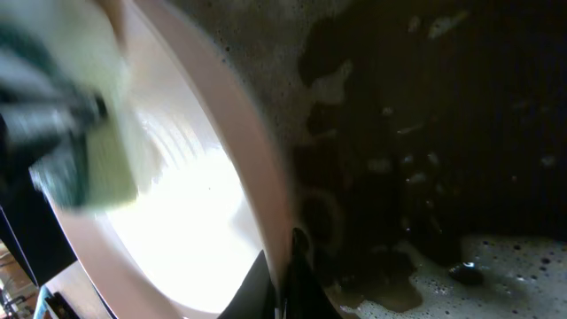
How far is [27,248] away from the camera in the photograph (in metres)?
0.22

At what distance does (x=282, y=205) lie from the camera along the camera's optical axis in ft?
0.30

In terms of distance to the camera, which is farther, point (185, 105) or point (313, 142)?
point (185, 105)

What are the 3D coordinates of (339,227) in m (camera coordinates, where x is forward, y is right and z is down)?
(0.081, 0.017, 0.019)

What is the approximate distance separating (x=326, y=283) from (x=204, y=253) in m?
0.06

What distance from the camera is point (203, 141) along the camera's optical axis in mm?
105

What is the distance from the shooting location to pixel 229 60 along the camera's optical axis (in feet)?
0.28

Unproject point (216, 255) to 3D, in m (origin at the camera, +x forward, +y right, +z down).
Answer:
(0.125, -0.028, 0.042)

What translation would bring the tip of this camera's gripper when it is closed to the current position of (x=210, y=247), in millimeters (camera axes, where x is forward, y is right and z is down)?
(31, -31, 4)

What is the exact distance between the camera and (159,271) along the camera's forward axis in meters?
0.17

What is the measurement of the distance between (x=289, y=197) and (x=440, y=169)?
0.144 ft

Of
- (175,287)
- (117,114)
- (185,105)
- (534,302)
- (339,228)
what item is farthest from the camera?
(175,287)

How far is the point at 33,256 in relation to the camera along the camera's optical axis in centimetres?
22.0

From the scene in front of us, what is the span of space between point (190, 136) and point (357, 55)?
0.07 metres

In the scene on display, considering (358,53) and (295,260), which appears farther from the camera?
(295,260)

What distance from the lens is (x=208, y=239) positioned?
12.5cm

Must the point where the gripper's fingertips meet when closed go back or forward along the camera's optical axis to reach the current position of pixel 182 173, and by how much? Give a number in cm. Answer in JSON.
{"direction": "forward", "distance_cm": 2.6}

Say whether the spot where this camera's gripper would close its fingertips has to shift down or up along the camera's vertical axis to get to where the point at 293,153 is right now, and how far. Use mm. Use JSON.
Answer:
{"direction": "up", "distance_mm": 36}

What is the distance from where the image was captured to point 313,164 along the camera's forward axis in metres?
0.08

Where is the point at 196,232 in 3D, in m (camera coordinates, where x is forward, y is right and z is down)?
(0.130, -0.038, 0.033)

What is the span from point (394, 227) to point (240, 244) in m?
0.06

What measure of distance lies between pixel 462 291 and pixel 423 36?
58 mm

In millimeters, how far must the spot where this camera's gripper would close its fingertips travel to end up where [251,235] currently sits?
16

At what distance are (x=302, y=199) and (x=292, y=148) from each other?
1.6 cm

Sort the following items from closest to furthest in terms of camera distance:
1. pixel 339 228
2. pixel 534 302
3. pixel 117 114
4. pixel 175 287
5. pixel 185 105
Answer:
pixel 534 302
pixel 339 228
pixel 185 105
pixel 117 114
pixel 175 287

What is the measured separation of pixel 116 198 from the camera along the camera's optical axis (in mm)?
146

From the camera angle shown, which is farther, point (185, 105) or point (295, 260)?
point (185, 105)
